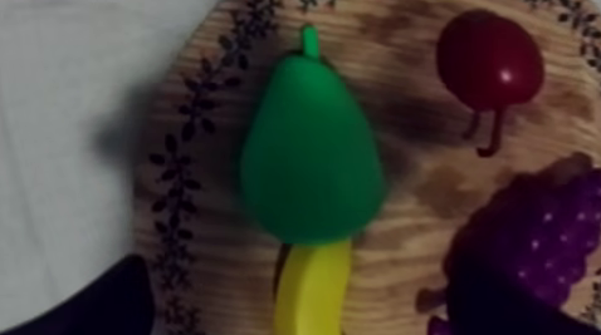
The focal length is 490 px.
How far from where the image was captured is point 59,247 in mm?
230

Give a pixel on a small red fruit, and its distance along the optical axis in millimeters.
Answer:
[490, 58], 198 millimeters

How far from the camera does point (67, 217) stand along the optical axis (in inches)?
8.96

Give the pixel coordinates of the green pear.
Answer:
(311, 161)

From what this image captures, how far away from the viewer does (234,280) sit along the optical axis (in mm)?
239

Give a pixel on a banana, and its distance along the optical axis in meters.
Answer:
[311,325], 0.216 meters

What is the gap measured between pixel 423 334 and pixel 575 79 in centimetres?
17.0

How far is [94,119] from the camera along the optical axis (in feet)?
0.722

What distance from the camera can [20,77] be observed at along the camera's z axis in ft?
0.692

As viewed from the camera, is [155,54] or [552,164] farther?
[552,164]

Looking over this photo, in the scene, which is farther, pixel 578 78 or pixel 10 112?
pixel 578 78

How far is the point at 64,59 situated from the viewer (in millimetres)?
212

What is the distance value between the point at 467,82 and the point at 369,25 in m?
0.054

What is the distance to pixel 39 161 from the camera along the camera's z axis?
0.723 ft

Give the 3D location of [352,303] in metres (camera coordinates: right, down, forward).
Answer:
(0.028, 0.073, 0.254)

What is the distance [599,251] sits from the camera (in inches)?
10.35

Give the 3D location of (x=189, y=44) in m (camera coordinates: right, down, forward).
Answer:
(-0.051, -0.056, 0.213)

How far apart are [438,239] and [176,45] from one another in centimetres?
16.7

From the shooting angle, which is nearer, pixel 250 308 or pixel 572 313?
pixel 250 308

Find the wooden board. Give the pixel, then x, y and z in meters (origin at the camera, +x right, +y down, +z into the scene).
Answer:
(198, 112), at (-0.047, -0.025, 0.221)

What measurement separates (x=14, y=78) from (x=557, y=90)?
0.288 m
